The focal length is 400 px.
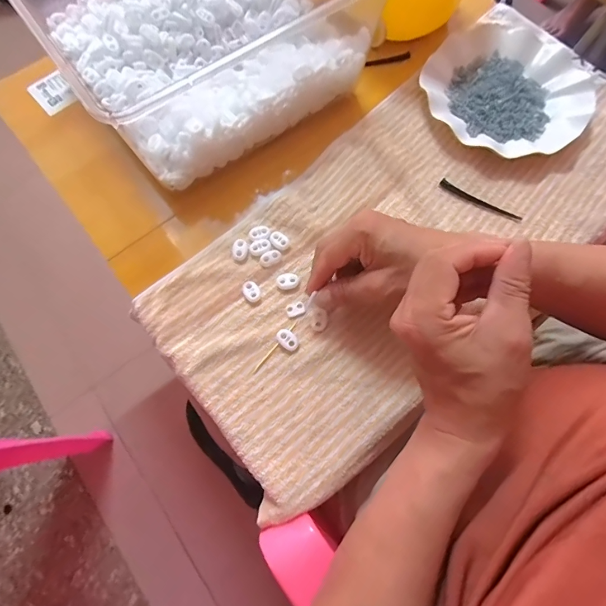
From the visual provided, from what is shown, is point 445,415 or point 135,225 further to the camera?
point 135,225

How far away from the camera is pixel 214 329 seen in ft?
1.252

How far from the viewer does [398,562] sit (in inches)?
9.81

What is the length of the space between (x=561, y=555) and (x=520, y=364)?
0.099 metres

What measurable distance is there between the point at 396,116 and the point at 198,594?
851mm

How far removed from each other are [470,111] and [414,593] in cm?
47.5

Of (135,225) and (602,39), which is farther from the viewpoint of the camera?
(602,39)

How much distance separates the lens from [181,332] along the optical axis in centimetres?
38.3

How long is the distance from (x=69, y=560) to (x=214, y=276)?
74.2cm

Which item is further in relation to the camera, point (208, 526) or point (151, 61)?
point (208, 526)

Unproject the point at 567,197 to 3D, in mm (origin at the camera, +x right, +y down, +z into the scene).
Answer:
(283, -113, 427)

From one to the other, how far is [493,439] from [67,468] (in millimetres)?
866

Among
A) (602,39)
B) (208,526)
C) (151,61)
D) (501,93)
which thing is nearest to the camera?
(151,61)

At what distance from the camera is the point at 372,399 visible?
36.0 centimetres

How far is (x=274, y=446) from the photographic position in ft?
1.140

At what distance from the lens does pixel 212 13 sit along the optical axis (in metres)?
0.440

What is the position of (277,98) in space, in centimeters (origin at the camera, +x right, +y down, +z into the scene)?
(-2.6, -20.1, 39.2)

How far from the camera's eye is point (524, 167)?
1.463ft

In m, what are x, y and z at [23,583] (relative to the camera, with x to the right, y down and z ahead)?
(-0.529, 0.532, 0.755)

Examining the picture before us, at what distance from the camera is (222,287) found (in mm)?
397

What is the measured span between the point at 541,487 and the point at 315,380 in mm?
185

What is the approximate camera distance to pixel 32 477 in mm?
821

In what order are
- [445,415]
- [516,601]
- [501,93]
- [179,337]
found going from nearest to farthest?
1. [516,601]
2. [445,415]
3. [179,337]
4. [501,93]
